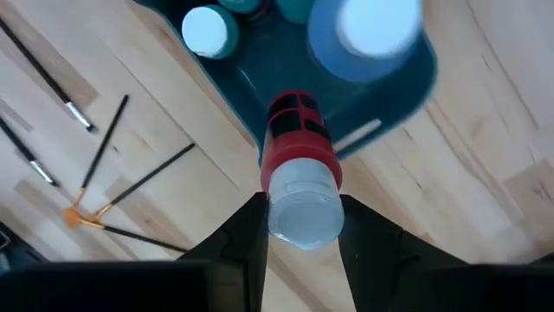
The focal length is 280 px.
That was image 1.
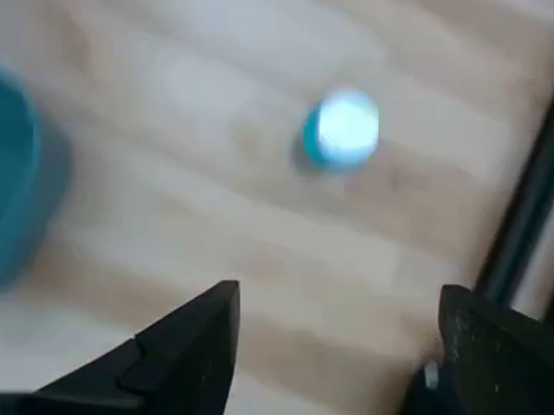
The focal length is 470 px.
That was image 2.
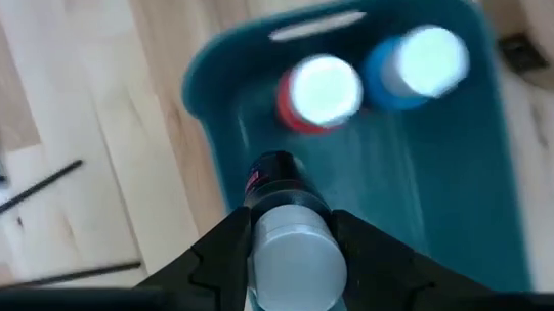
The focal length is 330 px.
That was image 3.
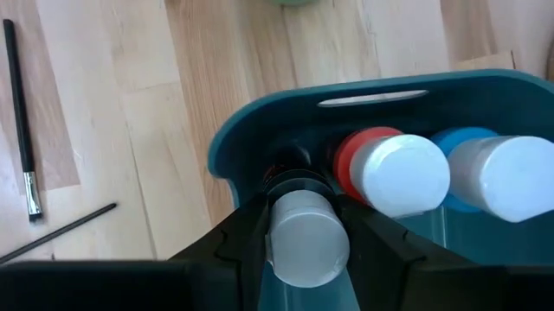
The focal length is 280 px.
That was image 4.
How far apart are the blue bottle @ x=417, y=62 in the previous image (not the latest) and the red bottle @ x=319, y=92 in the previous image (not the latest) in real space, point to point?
3.8 cm
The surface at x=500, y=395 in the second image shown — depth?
7.7 cm
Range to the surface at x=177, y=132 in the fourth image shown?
19.1 cm
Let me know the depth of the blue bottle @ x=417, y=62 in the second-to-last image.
12.9 cm
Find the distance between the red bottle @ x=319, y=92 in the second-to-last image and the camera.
12.8 cm
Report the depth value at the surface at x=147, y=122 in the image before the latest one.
22.7 cm
